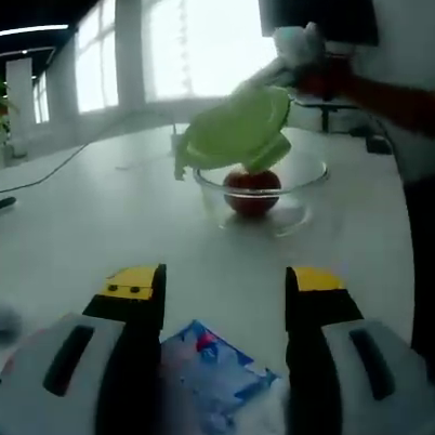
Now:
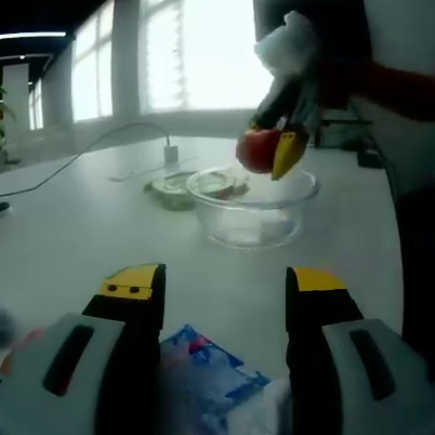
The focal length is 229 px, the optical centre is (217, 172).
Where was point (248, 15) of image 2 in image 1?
[252, 1]
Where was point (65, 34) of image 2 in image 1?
[67, 26]
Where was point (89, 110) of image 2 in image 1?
[94, 101]
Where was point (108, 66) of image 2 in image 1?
[112, 56]
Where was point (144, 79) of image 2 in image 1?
[149, 68]
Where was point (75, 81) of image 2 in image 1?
[79, 73]
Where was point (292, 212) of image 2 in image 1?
[302, 199]
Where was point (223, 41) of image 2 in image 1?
[227, 27]
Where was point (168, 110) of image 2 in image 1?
[173, 98]
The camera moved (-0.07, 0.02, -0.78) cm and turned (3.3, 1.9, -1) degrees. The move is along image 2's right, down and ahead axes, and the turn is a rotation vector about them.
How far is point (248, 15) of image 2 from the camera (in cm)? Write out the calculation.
Match in image 1: (252, 1)
Lens distortion: too large to triangulate
Depth by eye: about 148.0 cm
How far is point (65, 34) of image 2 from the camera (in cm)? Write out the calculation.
Match in image 1: (67, 26)
Lens distortion: too large to triangulate
Depth by eye: about 311.9 cm
